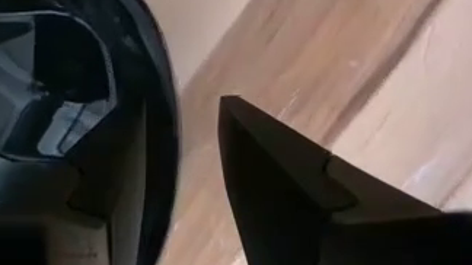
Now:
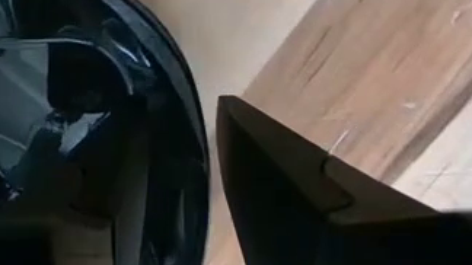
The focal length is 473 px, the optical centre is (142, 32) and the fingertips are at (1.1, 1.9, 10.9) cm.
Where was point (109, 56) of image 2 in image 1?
[88, 26]
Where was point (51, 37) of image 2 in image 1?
[33, 9]
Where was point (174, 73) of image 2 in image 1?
[150, 41]
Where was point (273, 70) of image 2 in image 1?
[235, 35]
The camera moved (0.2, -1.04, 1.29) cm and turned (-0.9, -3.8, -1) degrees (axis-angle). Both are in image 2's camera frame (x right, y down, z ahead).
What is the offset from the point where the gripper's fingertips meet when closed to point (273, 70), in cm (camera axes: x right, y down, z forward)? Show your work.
Same point in image 1: (235, 35)
Lens distortion: small
With the camera's turn undone = (235, 35) rotated by (0.9, 3.8, 1) degrees = (268, 29)
Shift in y = 29 - 70 = -41 px
Pixels from centre = 29 - 32 = -3 px
Depth = (focal length * move down - pixels from centre * move ahead) / shift = (473 * (-1.04) - (-3) * 1.29) / (-41) = (-491.92 - (-3.87)) / (-41) = -488.05 / (-41) = 11.9 cm
Right of the camera = (x - centre x) * depth / focal length = (273 - 142) * 11.9 / 473 = 3.3 cm
Down from the camera = (y - centre y) * depth / focal length = (70 - 32) * 11.9 / 473 = 1.0 cm
From the fingertips = (right, down, depth) - fingertips = (3.3, 1.0, 11.9) - (1.1, 1.9, 10.9) = (2.2, -0.9, 1.0) cm
Would the fingertips close on that exact spot? maybe
